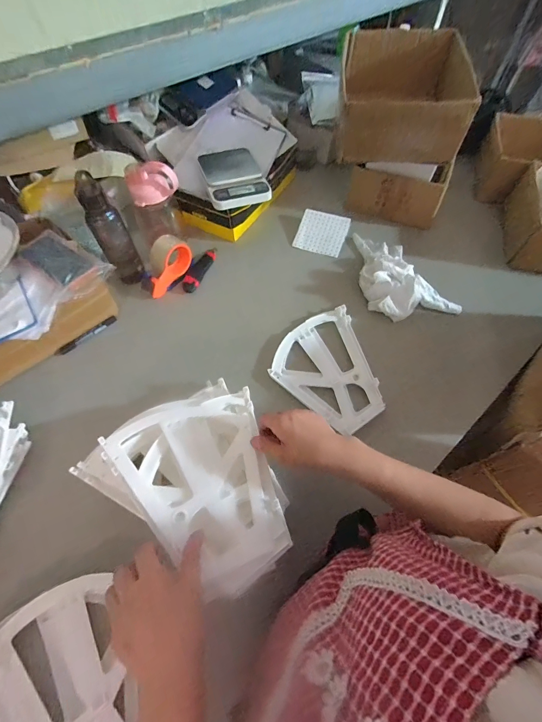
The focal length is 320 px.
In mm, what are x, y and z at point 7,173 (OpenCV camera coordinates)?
(-662, -470, 799)

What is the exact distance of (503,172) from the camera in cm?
87.4

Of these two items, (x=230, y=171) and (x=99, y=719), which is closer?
(x=99, y=719)

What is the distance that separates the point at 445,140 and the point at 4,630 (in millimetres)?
1167

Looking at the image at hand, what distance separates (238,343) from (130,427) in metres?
0.292

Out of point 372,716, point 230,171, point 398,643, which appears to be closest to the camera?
point 372,716

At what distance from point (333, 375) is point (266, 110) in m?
0.793

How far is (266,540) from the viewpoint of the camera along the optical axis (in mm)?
405

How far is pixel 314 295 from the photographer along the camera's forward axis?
2.544 ft

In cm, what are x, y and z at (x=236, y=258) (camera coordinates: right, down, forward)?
(-8.8, -26.3, 81.1)

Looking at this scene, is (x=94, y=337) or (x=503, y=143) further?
(x=503, y=143)

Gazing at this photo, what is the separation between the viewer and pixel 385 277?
2.307ft

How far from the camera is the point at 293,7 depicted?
84.6 centimetres

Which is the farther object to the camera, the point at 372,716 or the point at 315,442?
the point at 315,442

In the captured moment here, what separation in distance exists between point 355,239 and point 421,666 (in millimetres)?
848

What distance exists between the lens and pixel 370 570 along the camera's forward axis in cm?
28.9

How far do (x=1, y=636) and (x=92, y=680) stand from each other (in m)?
0.147

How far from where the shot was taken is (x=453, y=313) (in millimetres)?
729

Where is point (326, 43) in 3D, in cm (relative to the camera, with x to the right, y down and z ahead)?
(23.9, -137.8, 138.0)

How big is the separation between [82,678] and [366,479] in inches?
17.81

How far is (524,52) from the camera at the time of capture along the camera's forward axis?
1.660 m

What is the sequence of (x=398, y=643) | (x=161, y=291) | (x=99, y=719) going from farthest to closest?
(x=161, y=291)
(x=99, y=719)
(x=398, y=643)

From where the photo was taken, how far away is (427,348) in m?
0.694
